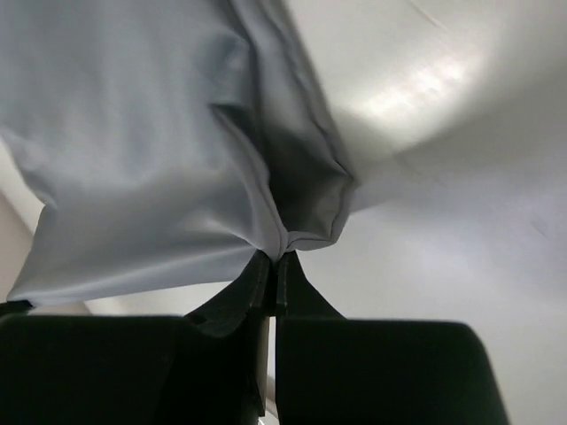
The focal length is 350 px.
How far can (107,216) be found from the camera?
0.296 metres

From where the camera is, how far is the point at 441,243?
15.2 cm

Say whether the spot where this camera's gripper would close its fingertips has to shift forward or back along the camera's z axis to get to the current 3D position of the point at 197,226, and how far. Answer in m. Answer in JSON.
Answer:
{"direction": "forward", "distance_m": 0.068}

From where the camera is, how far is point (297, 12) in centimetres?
14.0

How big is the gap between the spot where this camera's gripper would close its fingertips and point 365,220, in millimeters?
49

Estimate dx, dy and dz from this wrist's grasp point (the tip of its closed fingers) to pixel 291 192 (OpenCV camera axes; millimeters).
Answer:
(6, -28, 25)

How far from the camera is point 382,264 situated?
0.178m

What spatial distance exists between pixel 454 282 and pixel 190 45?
0.557ft

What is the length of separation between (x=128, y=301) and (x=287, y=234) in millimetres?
451

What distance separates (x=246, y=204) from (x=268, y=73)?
0.065 meters

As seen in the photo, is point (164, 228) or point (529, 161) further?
point (164, 228)

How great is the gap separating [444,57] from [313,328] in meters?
0.116

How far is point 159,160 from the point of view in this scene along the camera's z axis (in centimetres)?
23.3

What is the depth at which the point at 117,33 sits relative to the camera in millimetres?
202

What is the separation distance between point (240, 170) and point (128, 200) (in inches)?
5.66

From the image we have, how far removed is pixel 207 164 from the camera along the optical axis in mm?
204

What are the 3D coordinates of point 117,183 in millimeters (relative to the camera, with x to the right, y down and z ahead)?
(-140, -21, 278)

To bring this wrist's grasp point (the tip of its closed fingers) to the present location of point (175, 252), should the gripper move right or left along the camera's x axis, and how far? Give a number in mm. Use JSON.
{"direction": "left", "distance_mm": 71}

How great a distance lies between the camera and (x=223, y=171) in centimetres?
19.7

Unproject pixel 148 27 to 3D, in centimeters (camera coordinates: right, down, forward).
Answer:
(-7.6, -9.8, 18.4)

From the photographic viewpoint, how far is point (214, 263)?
21.3cm

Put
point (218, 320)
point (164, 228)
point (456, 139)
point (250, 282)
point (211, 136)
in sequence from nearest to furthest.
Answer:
1. point (218, 320)
2. point (250, 282)
3. point (456, 139)
4. point (211, 136)
5. point (164, 228)

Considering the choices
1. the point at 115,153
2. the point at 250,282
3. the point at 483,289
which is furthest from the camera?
the point at 115,153

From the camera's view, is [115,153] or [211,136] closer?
[211,136]

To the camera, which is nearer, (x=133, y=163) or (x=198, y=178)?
(x=198, y=178)

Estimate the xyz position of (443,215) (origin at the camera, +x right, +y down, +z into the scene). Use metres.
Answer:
(0.064, 0.002, 0.145)

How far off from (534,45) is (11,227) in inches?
37.90
